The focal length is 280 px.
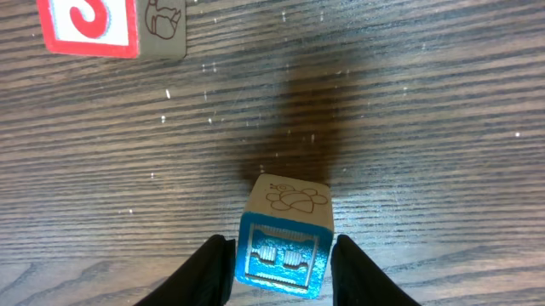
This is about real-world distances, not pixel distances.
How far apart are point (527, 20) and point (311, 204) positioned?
89 millimetres

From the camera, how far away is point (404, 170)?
0.349 feet

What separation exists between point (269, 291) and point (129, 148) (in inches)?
3.74

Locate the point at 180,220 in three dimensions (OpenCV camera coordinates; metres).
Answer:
(-0.043, 0.032, 0.130)

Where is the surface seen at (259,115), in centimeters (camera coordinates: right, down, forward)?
(-0.6, -1.5, 10.8)

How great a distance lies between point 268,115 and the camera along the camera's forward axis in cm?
10.7

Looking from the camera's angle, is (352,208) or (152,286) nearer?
(352,208)

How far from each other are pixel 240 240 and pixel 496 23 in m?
0.106

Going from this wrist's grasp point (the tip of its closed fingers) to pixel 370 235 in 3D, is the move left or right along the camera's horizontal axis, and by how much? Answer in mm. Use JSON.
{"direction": "right", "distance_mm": 42}

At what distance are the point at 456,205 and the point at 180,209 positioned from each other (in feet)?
0.382

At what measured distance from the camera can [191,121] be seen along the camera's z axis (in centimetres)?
11.3

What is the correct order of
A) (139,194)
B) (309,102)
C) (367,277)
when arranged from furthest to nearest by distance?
(139,194) → (309,102) → (367,277)

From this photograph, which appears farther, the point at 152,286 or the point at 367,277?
the point at 152,286

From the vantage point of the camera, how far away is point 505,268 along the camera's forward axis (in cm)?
11.3

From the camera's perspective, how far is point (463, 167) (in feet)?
0.337

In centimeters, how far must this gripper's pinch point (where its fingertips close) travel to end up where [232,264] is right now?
1.4

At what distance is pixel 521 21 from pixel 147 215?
161 mm

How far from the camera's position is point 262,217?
0.278 ft

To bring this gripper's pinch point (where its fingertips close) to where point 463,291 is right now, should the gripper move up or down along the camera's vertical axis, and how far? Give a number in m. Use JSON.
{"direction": "down", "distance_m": 0.027}

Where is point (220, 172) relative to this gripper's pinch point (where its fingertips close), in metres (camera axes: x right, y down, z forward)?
(-0.021, -0.026, 0.023)

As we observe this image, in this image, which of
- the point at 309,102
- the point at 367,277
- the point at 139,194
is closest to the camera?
the point at 367,277

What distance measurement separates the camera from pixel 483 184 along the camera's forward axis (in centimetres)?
10.4

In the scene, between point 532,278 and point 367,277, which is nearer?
point 367,277

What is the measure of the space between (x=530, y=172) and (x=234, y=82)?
4.47 inches

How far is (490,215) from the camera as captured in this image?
4.21 inches

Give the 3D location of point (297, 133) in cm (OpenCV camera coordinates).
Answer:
(0.9, -0.8, 10.8)

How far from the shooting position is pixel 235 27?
98 mm
